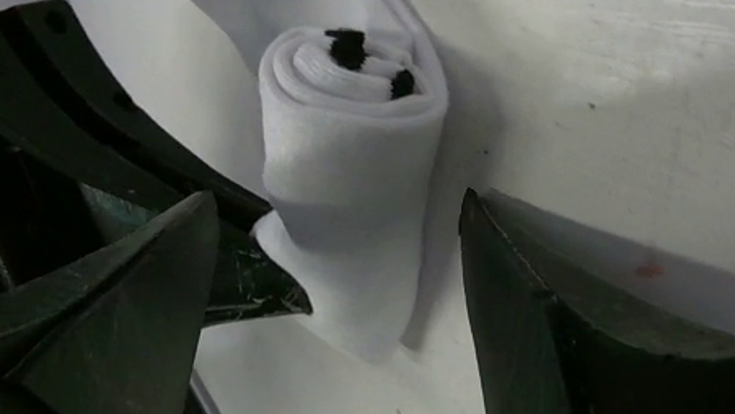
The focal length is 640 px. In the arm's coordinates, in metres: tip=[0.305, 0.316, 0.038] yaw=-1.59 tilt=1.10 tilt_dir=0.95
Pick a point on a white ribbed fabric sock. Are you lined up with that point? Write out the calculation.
White ribbed fabric sock: pixel (347, 136)
Where the gripper would land if lowered vertically: (347, 208)
Error right in the image ≈ 0.009 m
Error up in the image ≈ 0.022 m
Image right, in the arm's axes = (cos(yaw), sin(yaw)) = (cos(-1.59), sin(-1.59)) = (-0.019, -1.000)
Image up, in the arm's axes = (-sin(yaw), cos(yaw)) = (1.000, -0.019)
Move = error right * image right + error up * image up = 0.009 * (-0.019, -1.000) + 0.022 * (1.000, -0.019) = (0.022, -0.009) m
Target = tip + move = (0.305, 0.316) + (0.022, -0.009) = (0.327, 0.307) m
Distance to move = sqrt(0.022^2 + (-0.009)^2) = 0.024 m
Lined up (within 0.02 m)? 0.024 >= 0.02, so no
